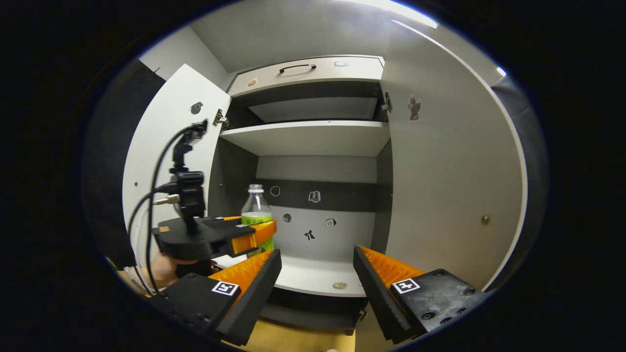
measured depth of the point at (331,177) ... 558 mm
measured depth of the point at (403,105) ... 201 mm
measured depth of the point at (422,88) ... 129 mm
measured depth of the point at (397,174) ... 252 mm
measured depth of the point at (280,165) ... 605 mm
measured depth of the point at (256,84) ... 394 mm
